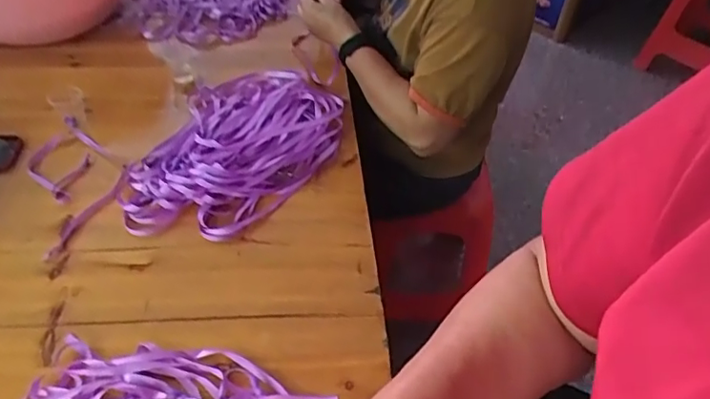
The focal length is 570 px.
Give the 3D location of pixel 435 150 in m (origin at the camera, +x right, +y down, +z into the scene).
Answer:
(0.136, -0.083, 0.958)

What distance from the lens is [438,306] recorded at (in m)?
1.44

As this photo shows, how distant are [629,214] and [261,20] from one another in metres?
1.13

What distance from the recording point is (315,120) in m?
0.94

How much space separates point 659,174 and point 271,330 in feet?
1.73

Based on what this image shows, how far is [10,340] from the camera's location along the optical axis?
65.9 centimetres

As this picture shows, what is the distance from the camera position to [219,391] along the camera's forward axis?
0.63 m

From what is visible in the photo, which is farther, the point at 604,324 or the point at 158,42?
the point at 158,42

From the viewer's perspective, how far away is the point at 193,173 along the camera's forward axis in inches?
32.07

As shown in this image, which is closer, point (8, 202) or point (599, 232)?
point (599, 232)

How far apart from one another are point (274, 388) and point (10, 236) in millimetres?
427

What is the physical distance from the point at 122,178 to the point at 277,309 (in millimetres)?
321

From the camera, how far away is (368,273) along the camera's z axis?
0.75m

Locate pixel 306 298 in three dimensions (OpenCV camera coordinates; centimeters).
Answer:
(-6.2, 12.7, 73.2)

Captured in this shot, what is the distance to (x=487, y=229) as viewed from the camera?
4.045 ft

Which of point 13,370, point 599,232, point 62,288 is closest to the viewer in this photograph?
point 599,232

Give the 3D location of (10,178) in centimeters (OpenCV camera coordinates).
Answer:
(-50.3, -3.1, 83.3)

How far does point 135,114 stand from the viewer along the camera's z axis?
3.351 ft

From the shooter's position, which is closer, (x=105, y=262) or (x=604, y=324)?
(x=604, y=324)

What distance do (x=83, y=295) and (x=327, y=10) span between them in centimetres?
63.2

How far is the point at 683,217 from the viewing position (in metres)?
0.22

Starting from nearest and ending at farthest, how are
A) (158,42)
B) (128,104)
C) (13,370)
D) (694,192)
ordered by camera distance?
(694,192) < (13,370) < (128,104) < (158,42)

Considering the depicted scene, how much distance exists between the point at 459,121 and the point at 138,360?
0.58 m
